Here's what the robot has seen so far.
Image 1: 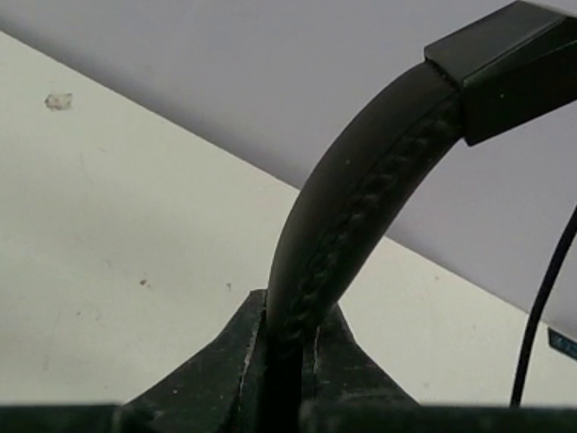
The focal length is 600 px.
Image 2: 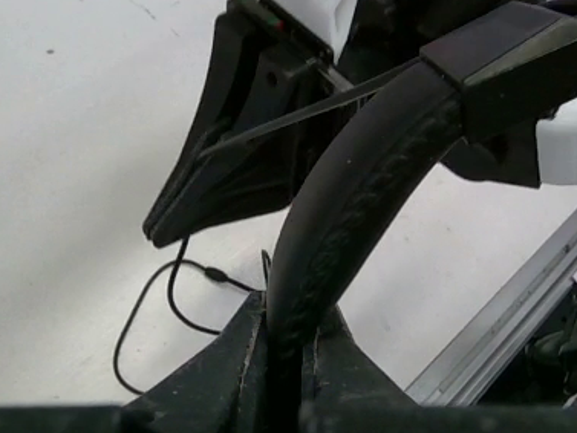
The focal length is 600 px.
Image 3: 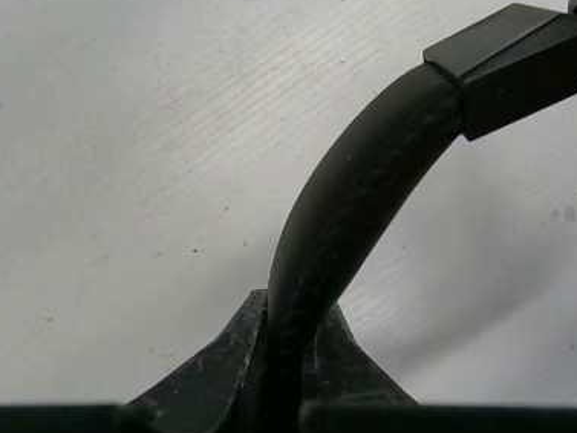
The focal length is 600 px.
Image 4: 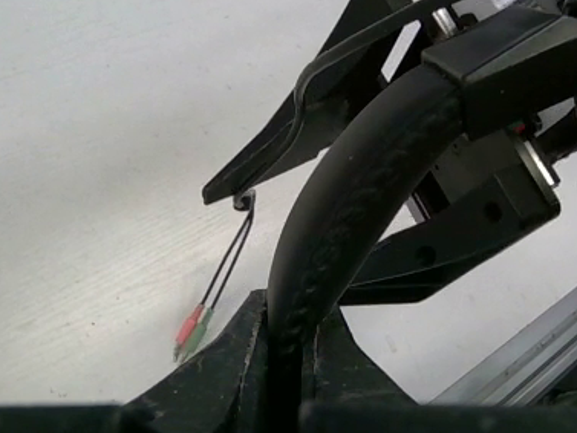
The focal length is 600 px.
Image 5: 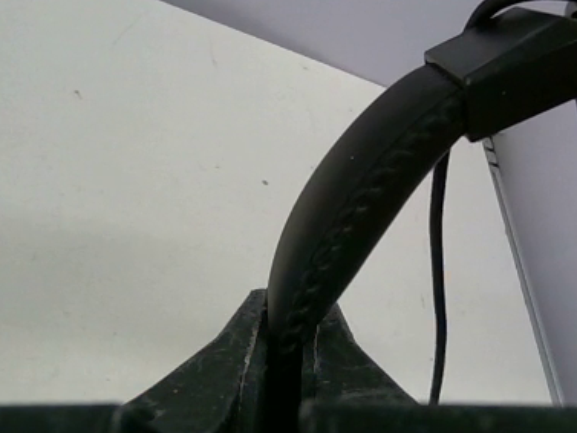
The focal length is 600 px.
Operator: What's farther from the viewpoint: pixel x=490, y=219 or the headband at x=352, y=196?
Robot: pixel x=490, y=219
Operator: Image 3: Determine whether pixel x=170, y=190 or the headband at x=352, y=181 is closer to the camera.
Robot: the headband at x=352, y=181
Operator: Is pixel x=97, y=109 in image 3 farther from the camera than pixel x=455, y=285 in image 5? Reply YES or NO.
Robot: NO
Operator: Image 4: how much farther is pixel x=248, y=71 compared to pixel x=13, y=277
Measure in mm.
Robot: 105 mm
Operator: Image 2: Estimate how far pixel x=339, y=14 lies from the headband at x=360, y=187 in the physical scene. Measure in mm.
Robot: 189 mm
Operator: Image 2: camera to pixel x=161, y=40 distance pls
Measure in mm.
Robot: 648 mm
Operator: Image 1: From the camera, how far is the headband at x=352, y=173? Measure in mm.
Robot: 104 mm
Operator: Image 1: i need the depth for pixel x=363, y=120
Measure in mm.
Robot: 108 mm
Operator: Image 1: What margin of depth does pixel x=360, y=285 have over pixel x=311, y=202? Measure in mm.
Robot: 614 mm
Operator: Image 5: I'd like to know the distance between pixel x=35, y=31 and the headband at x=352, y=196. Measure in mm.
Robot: 593 mm
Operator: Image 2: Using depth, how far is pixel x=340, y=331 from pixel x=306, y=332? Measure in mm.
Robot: 9 mm
